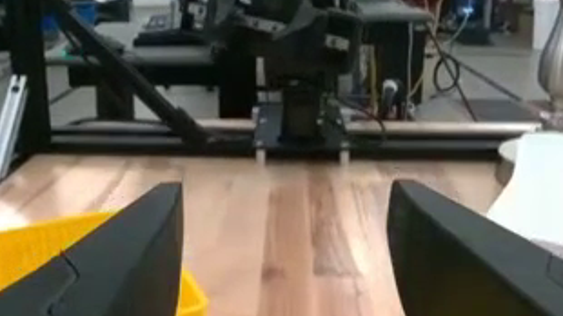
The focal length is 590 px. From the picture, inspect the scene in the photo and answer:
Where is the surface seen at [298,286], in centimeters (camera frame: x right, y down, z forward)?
(1.3, 10.4, 50.0)

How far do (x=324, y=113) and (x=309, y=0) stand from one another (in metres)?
0.22

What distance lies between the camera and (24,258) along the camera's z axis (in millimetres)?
420

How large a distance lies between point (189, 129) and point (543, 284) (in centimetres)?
74.2

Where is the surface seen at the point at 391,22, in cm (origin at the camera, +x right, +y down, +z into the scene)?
(24.2, -30.3, 131.3)

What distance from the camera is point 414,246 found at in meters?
0.10

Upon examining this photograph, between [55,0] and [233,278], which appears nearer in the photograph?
[233,278]

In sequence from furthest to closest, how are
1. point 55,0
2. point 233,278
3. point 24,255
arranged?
point 55,0, point 233,278, point 24,255

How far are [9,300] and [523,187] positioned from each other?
14.63 inches

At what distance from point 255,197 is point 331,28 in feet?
0.68

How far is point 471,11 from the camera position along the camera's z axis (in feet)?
17.13

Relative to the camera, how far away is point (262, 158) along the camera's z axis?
2.560ft

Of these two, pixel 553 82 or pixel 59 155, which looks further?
pixel 59 155

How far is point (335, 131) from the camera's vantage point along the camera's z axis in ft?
2.68

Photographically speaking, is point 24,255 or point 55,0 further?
point 55,0

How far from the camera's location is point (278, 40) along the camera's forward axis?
57.5cm

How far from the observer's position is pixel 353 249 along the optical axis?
1.834ft

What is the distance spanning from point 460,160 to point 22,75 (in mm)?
580

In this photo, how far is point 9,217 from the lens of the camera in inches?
23.74

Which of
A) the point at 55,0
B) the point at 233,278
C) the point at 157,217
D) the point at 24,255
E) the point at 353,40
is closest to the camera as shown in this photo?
the point at 157,217

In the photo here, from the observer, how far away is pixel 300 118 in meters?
0.78

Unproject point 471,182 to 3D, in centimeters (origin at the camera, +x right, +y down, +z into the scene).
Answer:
(22.1, 2.7, 71.7)
